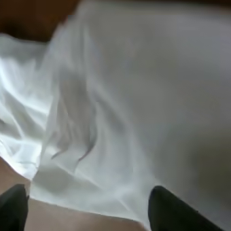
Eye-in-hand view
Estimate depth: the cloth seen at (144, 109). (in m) about 0.16 meters
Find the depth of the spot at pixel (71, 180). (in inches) about 8 inches
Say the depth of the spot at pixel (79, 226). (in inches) about 8 inches
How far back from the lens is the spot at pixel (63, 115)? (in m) about 0.20 meters
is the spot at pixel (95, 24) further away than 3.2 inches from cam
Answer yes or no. yes
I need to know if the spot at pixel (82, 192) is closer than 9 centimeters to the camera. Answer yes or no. no
